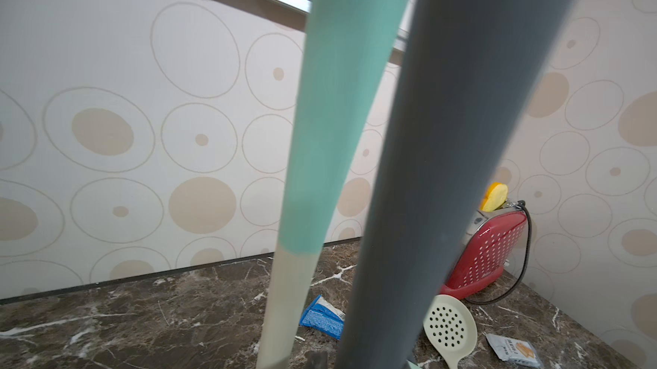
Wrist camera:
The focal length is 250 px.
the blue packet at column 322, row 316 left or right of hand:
left
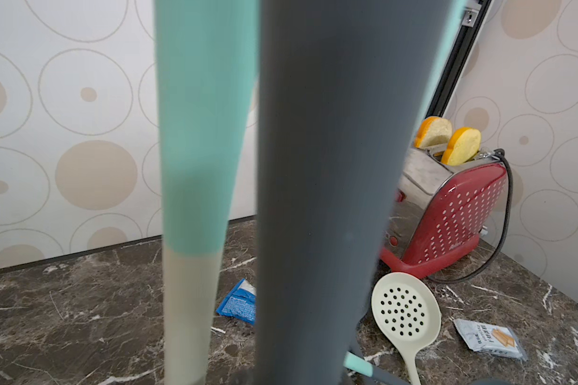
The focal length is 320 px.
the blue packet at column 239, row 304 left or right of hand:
left
